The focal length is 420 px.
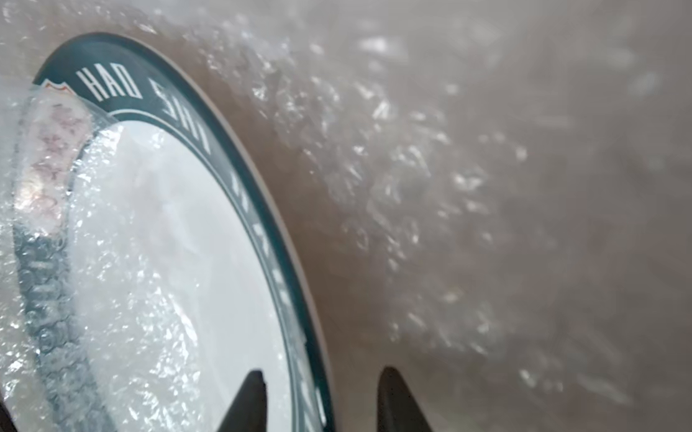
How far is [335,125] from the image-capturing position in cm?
9.5

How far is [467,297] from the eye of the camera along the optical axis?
3.64 inches

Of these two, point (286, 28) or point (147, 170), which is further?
point (147, 170)

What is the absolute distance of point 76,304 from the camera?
0.663ft

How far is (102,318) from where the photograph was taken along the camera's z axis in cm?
19.3

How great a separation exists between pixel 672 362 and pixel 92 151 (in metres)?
0.191

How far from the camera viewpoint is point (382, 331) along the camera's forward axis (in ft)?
0.351

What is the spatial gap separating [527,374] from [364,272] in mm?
38

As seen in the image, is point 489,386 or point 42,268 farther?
point 42,268

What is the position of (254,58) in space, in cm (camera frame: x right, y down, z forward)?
(-2.3, -3.7, 10.0)

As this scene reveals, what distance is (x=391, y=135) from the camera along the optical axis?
90mm

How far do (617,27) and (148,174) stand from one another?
143 mm

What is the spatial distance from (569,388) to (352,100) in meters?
0.067

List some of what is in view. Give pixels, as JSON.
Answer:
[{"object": "band", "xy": [164, 107]}]

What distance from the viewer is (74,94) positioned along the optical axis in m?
0.157

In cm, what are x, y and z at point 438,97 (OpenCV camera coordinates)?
(1.8, -2.2, 8.2)

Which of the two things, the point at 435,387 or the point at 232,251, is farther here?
the point at 232,251

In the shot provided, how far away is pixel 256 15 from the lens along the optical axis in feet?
0.313
